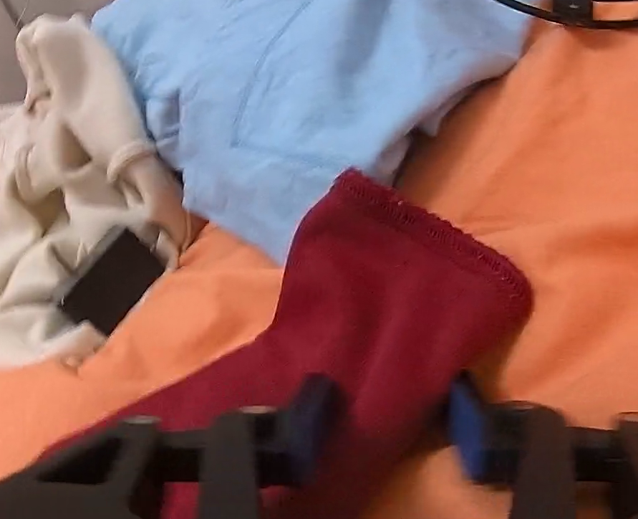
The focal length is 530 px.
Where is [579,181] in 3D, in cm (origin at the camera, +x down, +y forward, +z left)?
(-2.5, 15.6, -8.3)

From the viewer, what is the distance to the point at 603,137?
0.159 meters

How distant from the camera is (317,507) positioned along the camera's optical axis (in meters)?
0.108

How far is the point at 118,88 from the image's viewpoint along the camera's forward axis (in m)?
0.320

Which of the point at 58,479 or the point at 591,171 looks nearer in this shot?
the point at 58,479

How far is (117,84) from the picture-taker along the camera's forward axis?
0.321 metres

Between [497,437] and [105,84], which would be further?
[105,84]

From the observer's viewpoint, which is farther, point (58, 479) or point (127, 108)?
point (127, 108)

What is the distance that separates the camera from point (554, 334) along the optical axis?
5.00 inches

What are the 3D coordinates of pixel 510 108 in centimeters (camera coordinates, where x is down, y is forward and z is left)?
(-6.0, 19.5, -7.5)

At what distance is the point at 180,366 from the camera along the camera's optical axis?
204 mm

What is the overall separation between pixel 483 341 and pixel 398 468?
3.8cm

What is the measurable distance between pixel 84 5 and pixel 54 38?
102.4cm

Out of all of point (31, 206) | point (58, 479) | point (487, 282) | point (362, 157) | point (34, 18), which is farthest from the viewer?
point (34, 18)

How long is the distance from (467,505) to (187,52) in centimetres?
28.8

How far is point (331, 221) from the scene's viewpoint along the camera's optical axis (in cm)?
16.6

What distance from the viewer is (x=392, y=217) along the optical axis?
158 millimetres

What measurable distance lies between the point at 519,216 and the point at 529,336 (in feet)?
0.161

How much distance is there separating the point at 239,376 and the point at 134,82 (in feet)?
0.838

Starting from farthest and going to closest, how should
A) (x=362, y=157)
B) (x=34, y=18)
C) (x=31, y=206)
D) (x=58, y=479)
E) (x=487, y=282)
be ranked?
(x=34, y=18), (x=31, y=206), (x=362, y=157), (x=487, y=282), (x=58, y=479)

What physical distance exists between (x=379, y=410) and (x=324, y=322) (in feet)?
0.115

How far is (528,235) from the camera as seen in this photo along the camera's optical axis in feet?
0.485

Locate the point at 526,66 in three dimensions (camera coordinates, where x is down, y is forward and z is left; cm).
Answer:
(-8.1, 19.9, -8.5)
